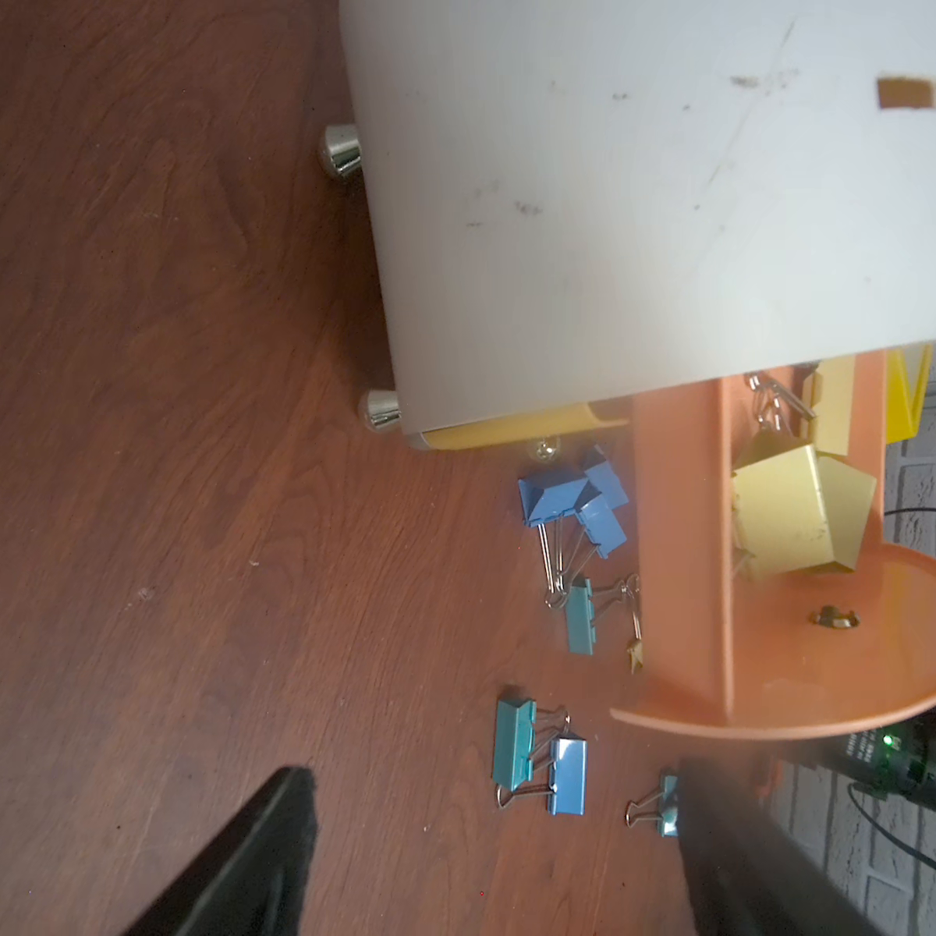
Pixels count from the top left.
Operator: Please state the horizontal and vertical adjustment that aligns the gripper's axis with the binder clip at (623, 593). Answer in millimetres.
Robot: right 107 mm and down 205 mm
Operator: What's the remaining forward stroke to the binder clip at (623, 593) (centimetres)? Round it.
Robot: 31 cm
